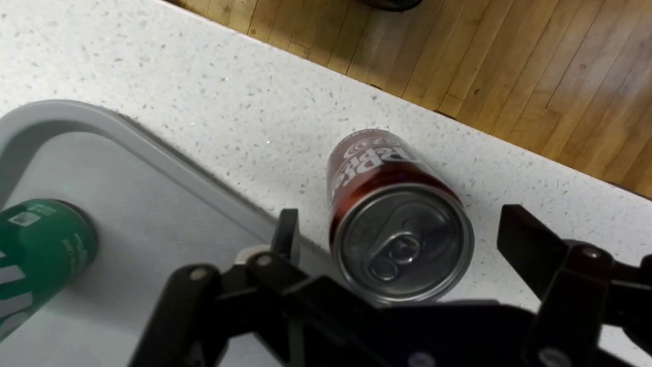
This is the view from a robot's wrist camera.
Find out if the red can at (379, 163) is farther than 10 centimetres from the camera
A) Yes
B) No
A) Yes
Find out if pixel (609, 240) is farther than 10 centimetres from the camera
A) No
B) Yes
B) Yes
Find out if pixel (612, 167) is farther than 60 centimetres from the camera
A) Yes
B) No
A) Yes
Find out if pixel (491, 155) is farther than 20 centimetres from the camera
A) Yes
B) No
A) Yes
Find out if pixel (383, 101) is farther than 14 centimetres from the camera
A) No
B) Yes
B) Yes
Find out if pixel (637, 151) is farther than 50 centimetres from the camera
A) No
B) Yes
B) Yes
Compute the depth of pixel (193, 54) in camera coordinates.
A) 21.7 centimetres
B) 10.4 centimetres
A) 21.7 centimetres
